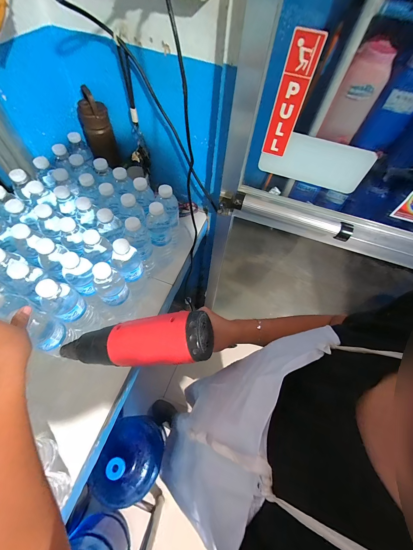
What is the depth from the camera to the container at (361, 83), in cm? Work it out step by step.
Opposite edges: (385, 38), (333, 142)
True size across the view ≈ 55.4 cm
Apparent size = √((385 - 333)² + (142 - 38)²) = 116 px
Focal length ≈ 230 px
Depth = focal length × true size / apparent size = 230 × 55.4 / 116 = 109.8 cm
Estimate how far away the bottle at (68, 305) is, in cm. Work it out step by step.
Opposite edges: (36, 284), (101, 326)
True size across the view ≈ 16.1 cm
Apparent size = √((101 - 36)² + (326 - 284)²) = 77 px
Depth = focal length × true size / apparent size = 230 × 16.1 / 77 = 48.1 cm
